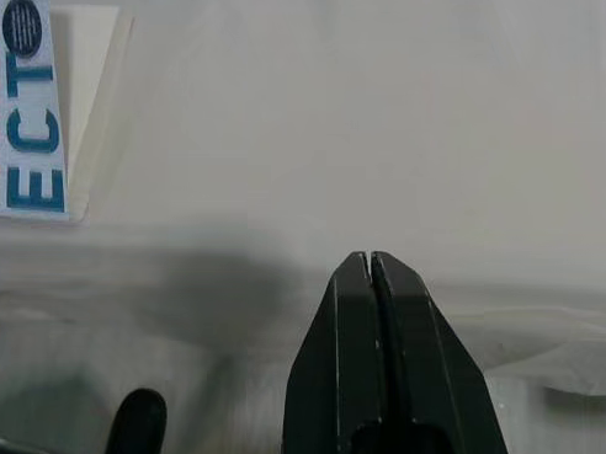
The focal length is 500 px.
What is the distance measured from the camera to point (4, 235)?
321 millimetres

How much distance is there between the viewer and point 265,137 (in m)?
0.302

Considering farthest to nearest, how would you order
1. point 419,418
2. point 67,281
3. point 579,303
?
point 67,281
point 579,303
point 419,418

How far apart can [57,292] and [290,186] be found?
0.187 m

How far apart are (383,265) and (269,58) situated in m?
0.253

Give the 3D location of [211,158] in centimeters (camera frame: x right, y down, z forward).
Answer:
(-5.6, -4.2, 30.2)

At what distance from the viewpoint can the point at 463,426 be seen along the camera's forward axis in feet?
0.216

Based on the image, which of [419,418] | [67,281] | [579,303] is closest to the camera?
[419,418]

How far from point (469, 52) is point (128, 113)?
0.221 m

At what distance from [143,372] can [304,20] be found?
611 millimetres

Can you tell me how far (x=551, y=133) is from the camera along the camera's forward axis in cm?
28.9

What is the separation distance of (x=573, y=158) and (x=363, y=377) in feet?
0.887

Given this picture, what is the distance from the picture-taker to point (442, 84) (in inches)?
11.86

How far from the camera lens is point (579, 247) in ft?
0.899

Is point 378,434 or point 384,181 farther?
point 384,181

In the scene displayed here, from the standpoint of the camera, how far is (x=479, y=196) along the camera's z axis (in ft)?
0.927

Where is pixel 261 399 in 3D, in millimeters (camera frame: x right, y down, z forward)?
(-59, 248, 727)

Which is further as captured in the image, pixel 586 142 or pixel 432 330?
pixel 586 142

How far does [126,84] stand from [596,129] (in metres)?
0.297

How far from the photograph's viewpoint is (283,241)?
29.0cm

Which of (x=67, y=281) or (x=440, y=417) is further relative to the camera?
(x=67, y=281)

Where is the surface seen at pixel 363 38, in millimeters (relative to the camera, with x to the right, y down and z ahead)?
(40, -123, 314)

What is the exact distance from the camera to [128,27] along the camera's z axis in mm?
334
